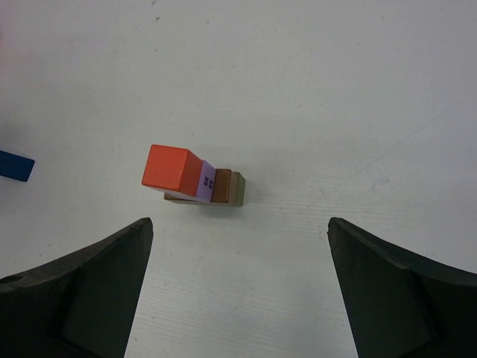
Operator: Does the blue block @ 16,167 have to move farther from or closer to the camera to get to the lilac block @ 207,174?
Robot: closer
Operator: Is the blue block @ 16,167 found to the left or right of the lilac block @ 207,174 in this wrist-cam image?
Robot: left
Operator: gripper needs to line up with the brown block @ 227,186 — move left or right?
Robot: left
